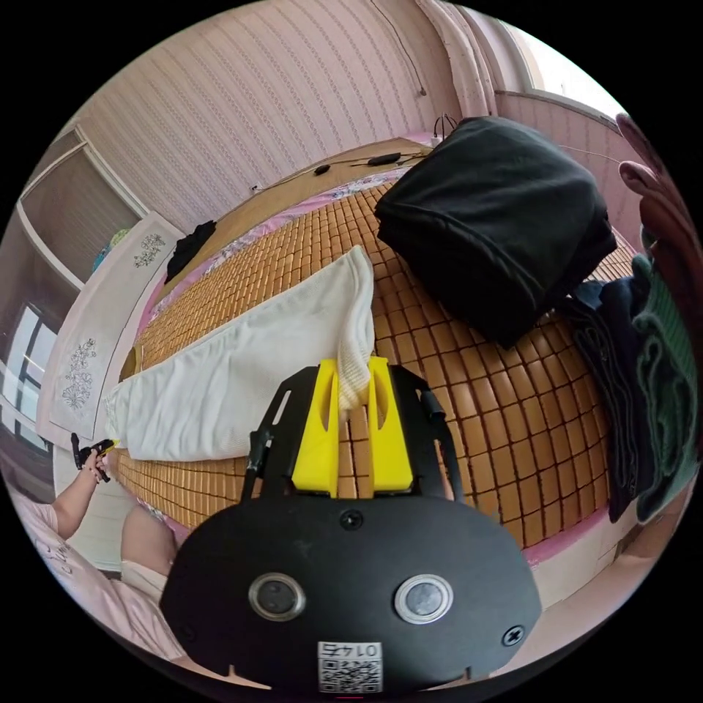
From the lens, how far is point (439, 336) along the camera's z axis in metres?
0.24

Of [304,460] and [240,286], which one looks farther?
[240,286]

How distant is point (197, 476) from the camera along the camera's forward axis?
0.863 ft

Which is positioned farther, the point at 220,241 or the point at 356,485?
the point at 220,241

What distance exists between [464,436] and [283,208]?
1001 millimetres

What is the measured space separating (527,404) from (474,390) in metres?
0.07

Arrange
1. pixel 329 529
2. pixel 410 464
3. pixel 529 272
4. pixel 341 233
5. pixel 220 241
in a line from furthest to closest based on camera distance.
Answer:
pixel 220 241, pixel 341 233, pixel 529 272, pixel 410 464, pixel 329 529

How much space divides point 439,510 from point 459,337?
0.754ft

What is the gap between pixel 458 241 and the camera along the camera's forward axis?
0.17 metres

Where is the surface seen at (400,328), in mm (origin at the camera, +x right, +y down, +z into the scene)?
(63, -42, 269)

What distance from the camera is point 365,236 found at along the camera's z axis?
397 mm

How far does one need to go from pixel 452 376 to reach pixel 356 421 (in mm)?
122

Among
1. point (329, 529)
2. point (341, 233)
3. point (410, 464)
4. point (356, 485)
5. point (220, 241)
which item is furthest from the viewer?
point (220, 241)

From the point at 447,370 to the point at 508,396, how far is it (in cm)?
7.8

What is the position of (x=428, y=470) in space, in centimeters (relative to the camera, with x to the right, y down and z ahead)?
(2.5, 3.7, 6.0)

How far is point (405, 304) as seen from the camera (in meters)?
0.28

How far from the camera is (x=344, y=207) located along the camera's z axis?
0.51 m

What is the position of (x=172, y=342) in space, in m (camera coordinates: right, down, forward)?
(-0.640, -0.061, 0.558)

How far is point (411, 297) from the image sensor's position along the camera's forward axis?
0.936 ft

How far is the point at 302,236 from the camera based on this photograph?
49.7 centimetres

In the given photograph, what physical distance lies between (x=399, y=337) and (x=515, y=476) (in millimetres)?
214

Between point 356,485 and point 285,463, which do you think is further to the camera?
point 356,485

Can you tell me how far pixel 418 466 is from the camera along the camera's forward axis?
62 mm
